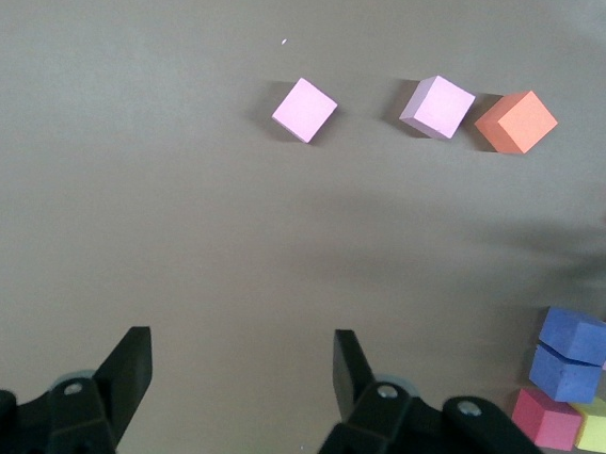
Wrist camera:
How close are the fingertips to the pink block @ (305, 108), distance-wise?

My estimate: 16.7 inches.

